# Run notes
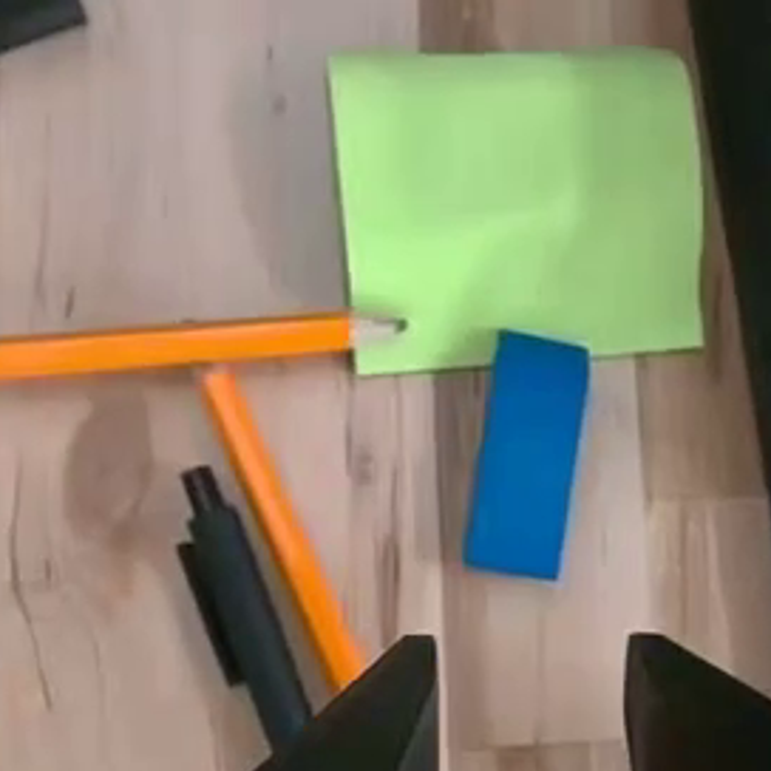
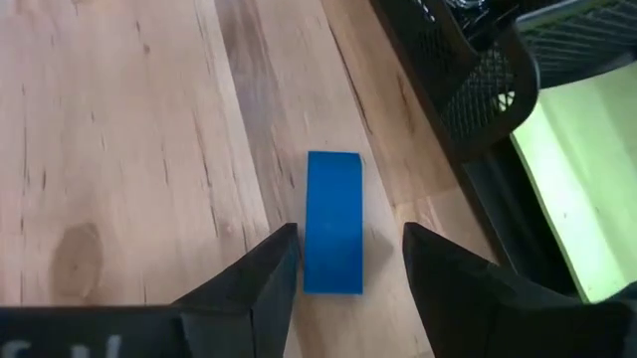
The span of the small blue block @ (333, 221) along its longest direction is 47mm.
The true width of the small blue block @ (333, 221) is 18mm.
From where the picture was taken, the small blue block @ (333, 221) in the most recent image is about 106mm away.
